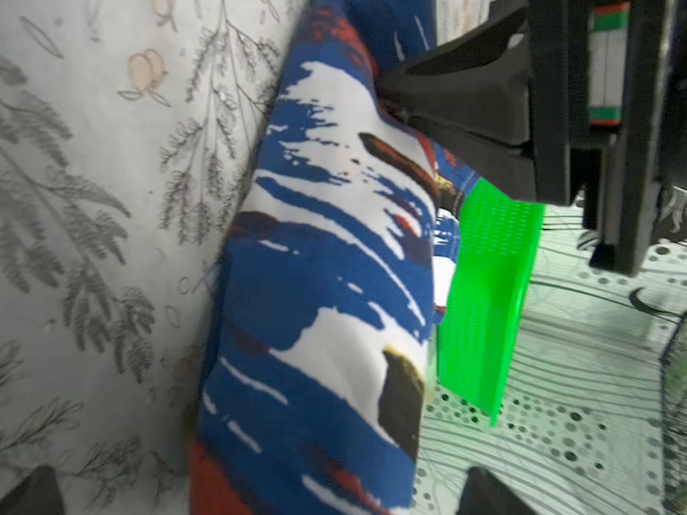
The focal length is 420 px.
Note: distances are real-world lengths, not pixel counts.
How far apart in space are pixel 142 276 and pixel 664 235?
0.791 meters

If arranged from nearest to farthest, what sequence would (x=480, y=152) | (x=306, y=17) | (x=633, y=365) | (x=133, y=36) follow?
1. (x=133, y=36)
2. (x=480, y=152)
3. (x=306, y=17)
4. (x=633, y=365)

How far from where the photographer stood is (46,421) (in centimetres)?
10.6

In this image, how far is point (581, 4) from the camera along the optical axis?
0.116 m

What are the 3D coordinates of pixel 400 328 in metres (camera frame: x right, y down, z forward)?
(0.016, 0.021, 0.141)

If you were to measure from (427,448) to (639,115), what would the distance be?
2.418ft

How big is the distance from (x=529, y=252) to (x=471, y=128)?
42.5 centimetres

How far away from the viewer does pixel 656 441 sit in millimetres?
773

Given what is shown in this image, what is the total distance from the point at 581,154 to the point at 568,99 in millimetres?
21

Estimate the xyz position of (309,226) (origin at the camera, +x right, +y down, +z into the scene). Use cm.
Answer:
(-1.3, -1.0, 14.2)

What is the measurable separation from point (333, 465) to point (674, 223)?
756mm

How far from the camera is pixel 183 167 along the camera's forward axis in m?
0.137

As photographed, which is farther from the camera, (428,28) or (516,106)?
(428,28)

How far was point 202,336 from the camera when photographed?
0.164m

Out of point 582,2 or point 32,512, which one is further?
point 582,2

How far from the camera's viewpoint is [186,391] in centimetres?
16.1

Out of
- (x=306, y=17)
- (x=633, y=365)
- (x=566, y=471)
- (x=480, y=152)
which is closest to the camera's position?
(x=480, y=152)

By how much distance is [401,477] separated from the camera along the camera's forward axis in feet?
0.426

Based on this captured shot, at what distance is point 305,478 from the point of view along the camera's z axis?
115 millimetres

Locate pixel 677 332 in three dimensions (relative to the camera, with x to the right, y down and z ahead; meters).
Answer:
(0.498, 0.107, 0.769)

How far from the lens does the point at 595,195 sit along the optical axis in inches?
6.18

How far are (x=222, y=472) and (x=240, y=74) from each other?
0.421ft

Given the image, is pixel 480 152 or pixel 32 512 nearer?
pixel 32 512
